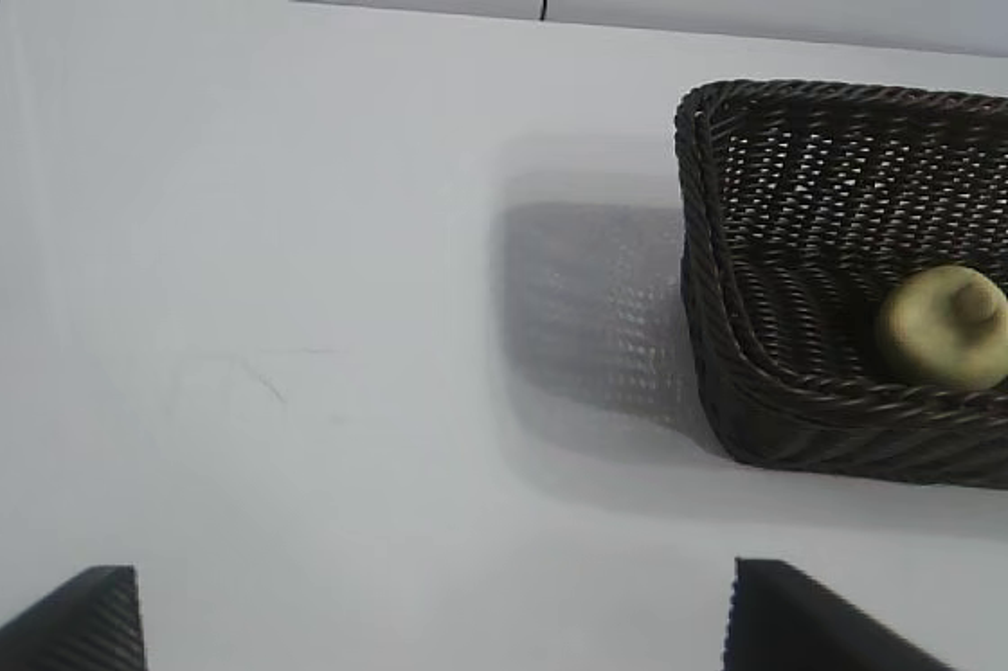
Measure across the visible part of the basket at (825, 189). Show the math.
Actual span ≈ 19.0 cm
Edge pixels: (842, 85), (842, 474)
Apparent span = 474 - 85 = 389 px
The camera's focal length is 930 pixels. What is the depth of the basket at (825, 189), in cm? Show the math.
Depth = focal length * actual span / apparent span = 930 * 19.0 / 389 = 45.4 cm
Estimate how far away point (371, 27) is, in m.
0.643
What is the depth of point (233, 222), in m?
0.513
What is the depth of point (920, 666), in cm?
9.3
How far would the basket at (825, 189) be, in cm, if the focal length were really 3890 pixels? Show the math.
Depth = focal length * actual span / apparent span = 3890 * 19.0 / 389 = 190.0 cm
